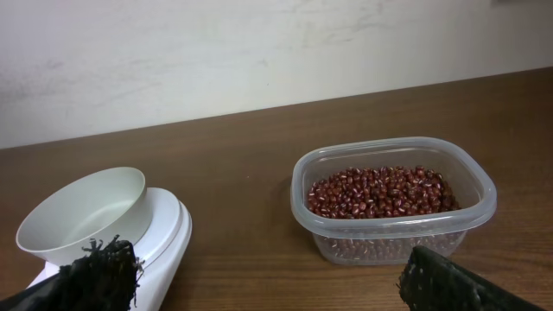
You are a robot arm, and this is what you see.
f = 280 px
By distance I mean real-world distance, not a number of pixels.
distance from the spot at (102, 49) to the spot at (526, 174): 73.3 centimeters
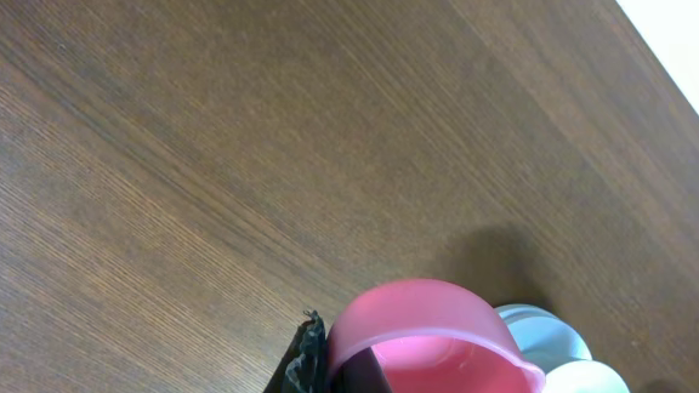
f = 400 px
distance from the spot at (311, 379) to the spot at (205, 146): 24.3 centimeters
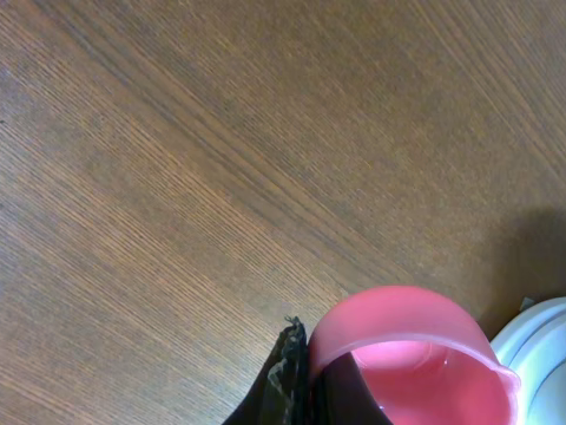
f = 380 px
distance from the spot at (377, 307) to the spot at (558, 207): 28.1 centimeters
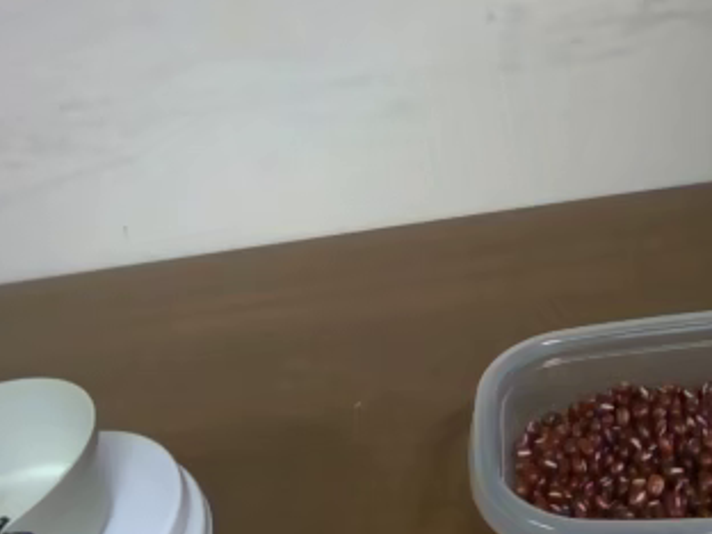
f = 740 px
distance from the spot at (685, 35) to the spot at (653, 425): 36.8 centimeters
